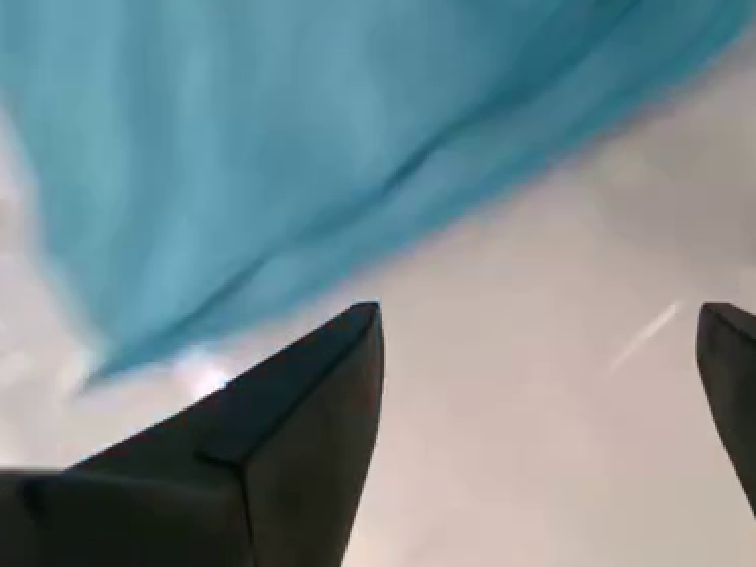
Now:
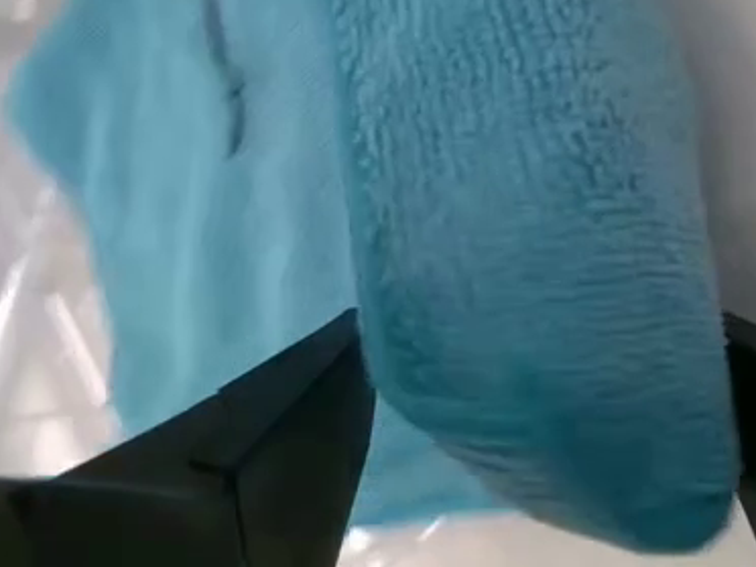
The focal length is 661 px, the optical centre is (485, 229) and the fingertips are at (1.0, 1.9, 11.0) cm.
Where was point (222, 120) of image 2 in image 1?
out of view
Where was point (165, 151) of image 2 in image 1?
out of view
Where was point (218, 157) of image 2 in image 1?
out of view
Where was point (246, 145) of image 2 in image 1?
out of view
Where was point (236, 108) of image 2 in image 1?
out of view
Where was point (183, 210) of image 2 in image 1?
[89, 38]
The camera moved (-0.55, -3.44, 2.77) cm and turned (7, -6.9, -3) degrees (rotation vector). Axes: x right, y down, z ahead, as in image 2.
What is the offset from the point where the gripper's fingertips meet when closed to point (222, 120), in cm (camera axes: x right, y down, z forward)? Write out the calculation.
Match in image 1: out of view, so can't triangulate
Estimated depth ≈ 18.8 cm
Right of the camera = (x - centre x) × depth / focal length = (222 - 485) × 18.8 / 661 = -7.5 cm
Down from the camera = (y - centre y) × depth / focal length = (120 - 229) × 18.8 / 661 = -3.1 cm
From the fingertips = (right, down, depth) - fingertips = (-7.5, -3.1, 18.8) - (1.0, 1.9, 11.0) = (-8.5, -5.0, 7.8) cm
If I closed now, would that point be between the fingertips? no
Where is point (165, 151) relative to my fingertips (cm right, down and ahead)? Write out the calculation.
Match in image 1: out of view, so can't triangulate
Estimated depth ≈ 20.5 cm
Right of the camera = (x - centre x) × depth / focal length = (165 - 485) × 20.5 / 661 = -9.9 cm
Down from the camera = (y - centre y) × depth / focal length = (151 - 229) × 20.5 / 661 = -2.4 cm
From the fingertips = (right, down, depth) - fingertips = (-9.9, -2.4, 20.5) - (1.0, 1.9, 11.0) = (-10.9, -4.3, 9.5) cm
If I closed now, would that point be between the fingertips? no
